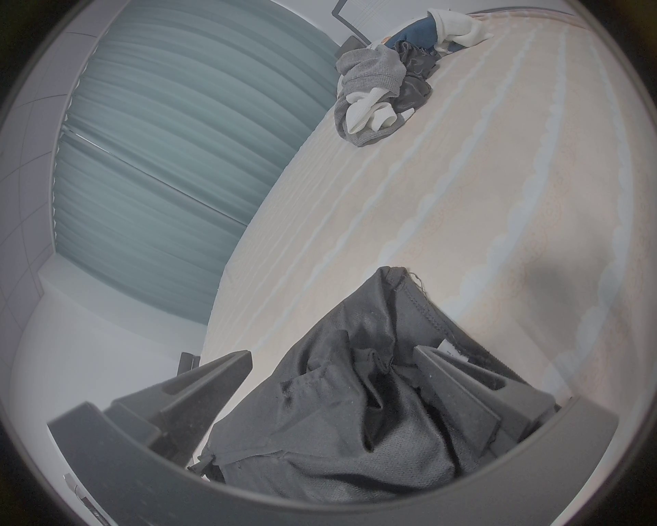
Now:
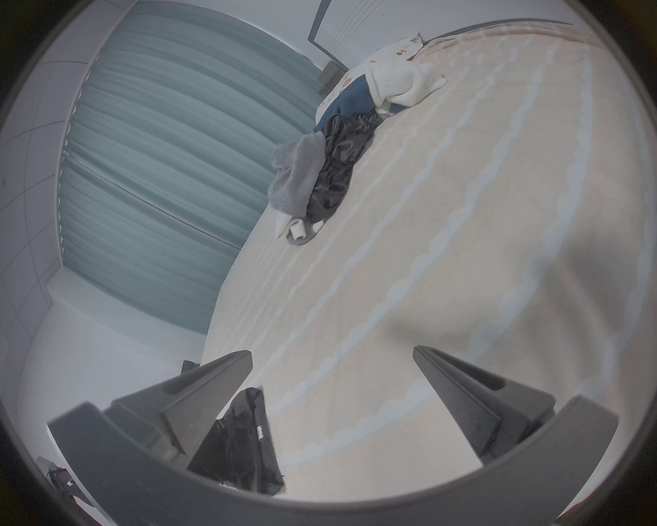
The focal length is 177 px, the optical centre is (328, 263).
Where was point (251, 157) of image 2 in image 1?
[264, 127]
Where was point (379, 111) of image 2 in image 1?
[437, 49]
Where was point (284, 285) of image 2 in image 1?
[368, 175]
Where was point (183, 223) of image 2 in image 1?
[186, 198]
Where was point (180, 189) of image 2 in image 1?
[185, 160]
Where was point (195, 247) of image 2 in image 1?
[198, 225]
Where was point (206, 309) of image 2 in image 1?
[208, 296]
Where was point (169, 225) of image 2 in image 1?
[170, 200]
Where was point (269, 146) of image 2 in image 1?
[284, 116]
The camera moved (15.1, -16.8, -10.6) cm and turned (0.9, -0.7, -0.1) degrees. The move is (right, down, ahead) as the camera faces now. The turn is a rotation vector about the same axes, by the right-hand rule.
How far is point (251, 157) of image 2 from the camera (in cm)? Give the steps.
Same point in image 1: (264, 127)
Lens distortion: too large to triangulate
Depth ~ 122.9 cm
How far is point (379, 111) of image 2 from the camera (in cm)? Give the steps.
Same point in image 1: (437, 49)
Lens distortion: too large to triangulate
Depth ~ 30.7 cm
